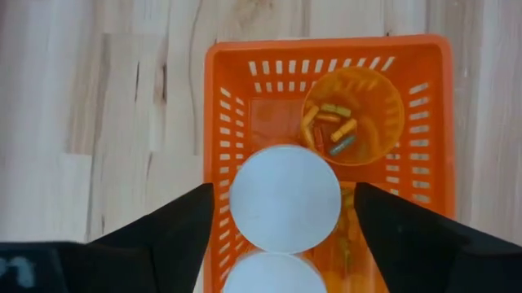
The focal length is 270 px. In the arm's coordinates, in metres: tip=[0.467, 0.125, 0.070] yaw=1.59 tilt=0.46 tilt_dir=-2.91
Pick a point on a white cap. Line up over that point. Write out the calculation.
White cap: at (285, 190)
Spot straight below the gripper: (287, 194)
Error right in the picture ≈ -0.001 m
Error up in the picture ≈ 0.002 m
Picture right, in the arm's axes = (cos(yaw), sin(yaw)) = (cos(1.59), sin(1.59)) = (-0.019, 1.000)
Picture up, in the arm's axes = (-sin(yaw), cos(yaw)) = (-1.000, -0.019)
Move = error right × picture right + error up × picture up = -0.001 × (-0.019, 1.000) + 0.002 × (-1.000, -0.019) = (-0.002, -0.001) m
Goal = tip + move = (0.467, 0.125) + (-0.002, -0.001) = (0.465, 0.124) m
Distance to move = √((-0.002)² + (-0.001)²) = 0.002 m
Lined up before moving (within 0.02 m)? 0.002 < 0.02, so yes
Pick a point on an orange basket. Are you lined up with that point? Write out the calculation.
Orange basket: at (262, 73)
Spot straight below the gripper: (287, 194)
Error right in the picture ≈ -0.014 m
Error up in the picture ≈ 0.063 m
Picture right, in the arm's axes = (cos(yaw), sin(yaw)) = (cos(1.59), sin(1.59)) = (-0.019, 1.000)
Picture up, in the arm's axes = (-sin(yaw), cos(yaw)) = (-1.000, -0.019)
Move = error right × picture right + error up × picture up = -0.014 × (-0.019, 1.000) + 0.063 × (-1.000, -0.019) = (-0.063, -0.015) m
Goal = tip + move = (0.467, 0.125) + (-0.063, -0.015) = (0.404, 0.110) m
Distance to move = √((-0.063)² + (-0.015)²) = 0.065 m
Lined up (within 0.02 m)? 0.065 ≥ 0.02, so no
